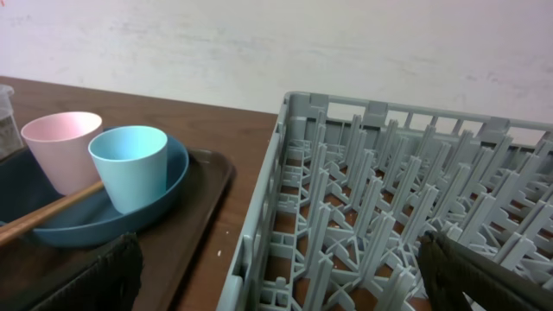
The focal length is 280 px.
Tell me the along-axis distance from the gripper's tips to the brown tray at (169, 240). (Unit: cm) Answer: 16.1 centimeters
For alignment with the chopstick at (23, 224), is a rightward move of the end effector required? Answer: no
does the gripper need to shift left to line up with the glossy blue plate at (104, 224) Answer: yes
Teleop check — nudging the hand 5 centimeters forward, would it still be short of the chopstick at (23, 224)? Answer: yes
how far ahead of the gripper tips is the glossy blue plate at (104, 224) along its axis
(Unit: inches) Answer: 5.0 inches
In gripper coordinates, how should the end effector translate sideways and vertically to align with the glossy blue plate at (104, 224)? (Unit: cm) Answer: left 15.2 centimeters and down 9.0 centimeters
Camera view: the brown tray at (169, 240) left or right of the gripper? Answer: left
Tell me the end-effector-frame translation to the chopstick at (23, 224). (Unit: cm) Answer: left 20.7 centimeters, down 7.7 centimeters and forward 11.1 centimeters
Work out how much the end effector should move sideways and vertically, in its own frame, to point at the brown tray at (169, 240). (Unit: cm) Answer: left 11.2 centimeters and down 13.7 centimeters
